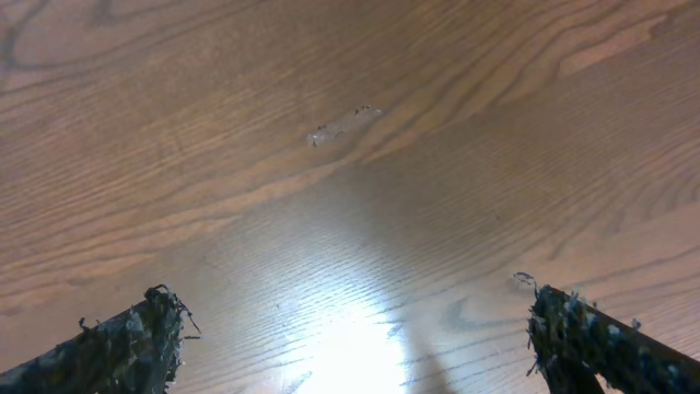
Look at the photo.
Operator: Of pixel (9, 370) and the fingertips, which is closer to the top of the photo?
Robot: The fingertips are closer to the top edge than pixel (9, 370).
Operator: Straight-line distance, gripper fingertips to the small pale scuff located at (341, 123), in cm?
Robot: Around 29.7 cm to the small pale scuff located at (341, 123).
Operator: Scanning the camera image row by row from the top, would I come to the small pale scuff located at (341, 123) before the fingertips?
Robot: Yes.
